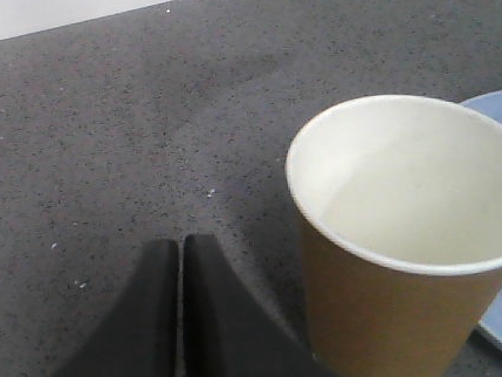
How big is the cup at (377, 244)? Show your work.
Real size ~ 12.3 cm
Edge pixels: (309, 337), (474, 113)
Size in pixels = sqrt((474 - 309)**2 + (337 - 113)**2) = 278 px
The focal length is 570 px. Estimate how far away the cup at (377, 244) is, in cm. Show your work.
Distance from the camera = focal length * real size / size in pixels = 570 * 12.3 / 278 = 25.2 cm
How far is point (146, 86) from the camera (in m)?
0.483
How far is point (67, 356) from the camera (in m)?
0.303
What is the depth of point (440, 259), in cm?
24.0
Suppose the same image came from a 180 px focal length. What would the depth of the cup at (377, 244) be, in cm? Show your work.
Distance from the camera = focal length * real size / size in pixels = 180 * 12.3 / 278 = 8.0 cm
